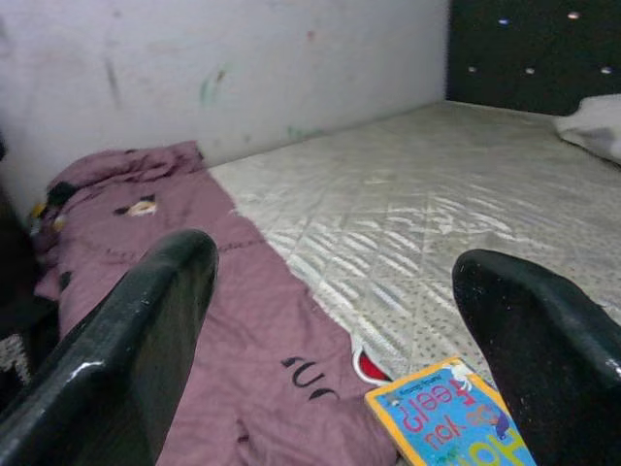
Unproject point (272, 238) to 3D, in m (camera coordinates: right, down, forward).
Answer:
(-0.092, 0.013, 0.927)

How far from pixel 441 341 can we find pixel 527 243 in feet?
1.11

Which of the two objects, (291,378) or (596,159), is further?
(596,159)

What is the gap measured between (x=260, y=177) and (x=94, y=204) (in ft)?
1.63

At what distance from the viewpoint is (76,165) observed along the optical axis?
47.51 inches

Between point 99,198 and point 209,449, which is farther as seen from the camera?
point 99,198

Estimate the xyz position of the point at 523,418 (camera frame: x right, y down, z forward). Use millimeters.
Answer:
(41, 36, 75)

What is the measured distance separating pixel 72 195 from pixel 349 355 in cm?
103.1

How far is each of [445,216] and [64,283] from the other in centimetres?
87.5

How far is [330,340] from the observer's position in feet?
1.95

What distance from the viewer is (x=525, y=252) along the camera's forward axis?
29.95 inches

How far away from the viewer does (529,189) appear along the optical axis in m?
1.00

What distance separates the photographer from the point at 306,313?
0.65 m

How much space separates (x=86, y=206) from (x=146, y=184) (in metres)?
0.18

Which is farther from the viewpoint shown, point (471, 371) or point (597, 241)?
point (597, 241)

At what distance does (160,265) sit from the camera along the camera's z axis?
7.7 cm

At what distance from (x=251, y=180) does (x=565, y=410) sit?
1250 millimetres

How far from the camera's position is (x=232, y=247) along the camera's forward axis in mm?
874

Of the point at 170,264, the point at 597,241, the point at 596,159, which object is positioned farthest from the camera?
the point at 596,159

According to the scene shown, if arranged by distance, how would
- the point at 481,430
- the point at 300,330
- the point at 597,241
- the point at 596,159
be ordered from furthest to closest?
the point at 596,159 > the point at 597,241 > the point at 300,330 > the point at 481,430

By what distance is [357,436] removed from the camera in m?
0.43

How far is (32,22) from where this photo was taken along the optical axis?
107.4 cm

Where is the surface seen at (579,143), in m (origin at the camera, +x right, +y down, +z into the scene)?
(0.815, -0.272, 1.187)
